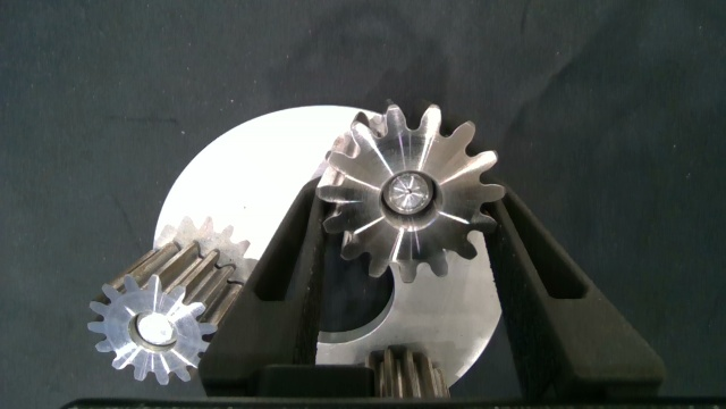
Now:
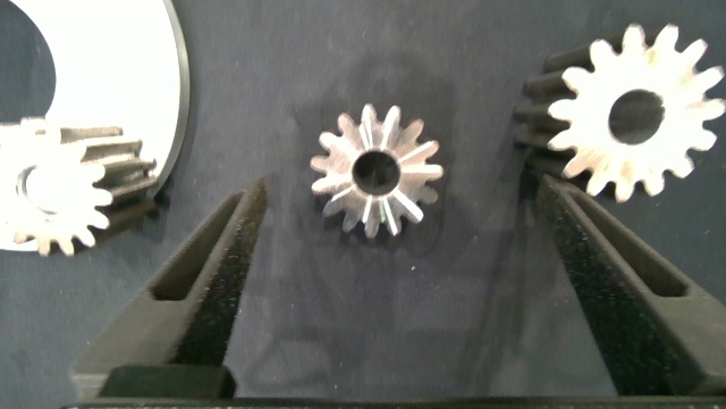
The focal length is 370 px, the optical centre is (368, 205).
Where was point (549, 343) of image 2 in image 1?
out of view
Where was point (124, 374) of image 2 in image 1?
on the gripper
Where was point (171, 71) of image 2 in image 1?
[478, 344]
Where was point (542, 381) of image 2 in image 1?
out of view
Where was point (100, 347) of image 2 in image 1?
on the gripper
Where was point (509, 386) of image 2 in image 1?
out of view
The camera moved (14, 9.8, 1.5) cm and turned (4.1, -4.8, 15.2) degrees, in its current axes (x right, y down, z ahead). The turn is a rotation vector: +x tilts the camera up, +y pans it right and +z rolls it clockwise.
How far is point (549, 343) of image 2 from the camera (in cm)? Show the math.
In image 1: out of view, so can't triangulate
Depth ≈ 15.5 cm
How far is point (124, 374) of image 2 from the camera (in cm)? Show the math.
In image 1: it moves with the camera, so can't triangulate
Depth ≈ 6.1 cm
